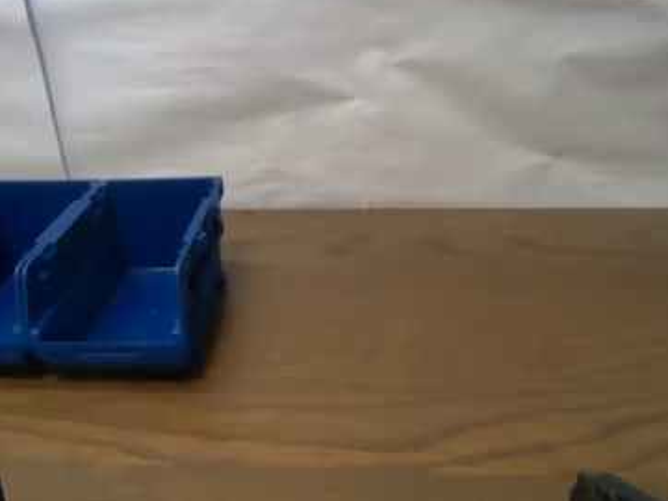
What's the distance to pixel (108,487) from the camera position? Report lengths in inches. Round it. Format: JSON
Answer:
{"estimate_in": 12}
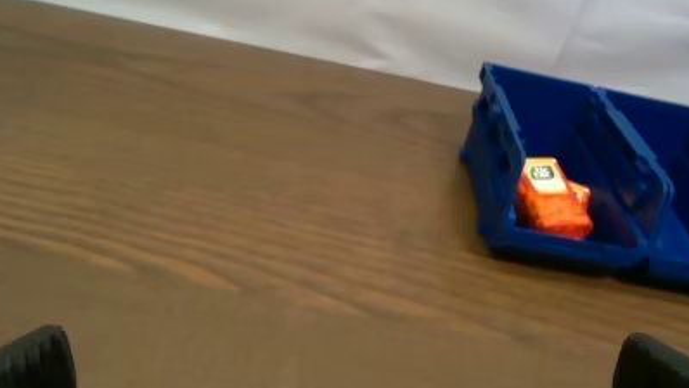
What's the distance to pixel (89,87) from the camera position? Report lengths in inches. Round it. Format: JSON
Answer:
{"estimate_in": 19}
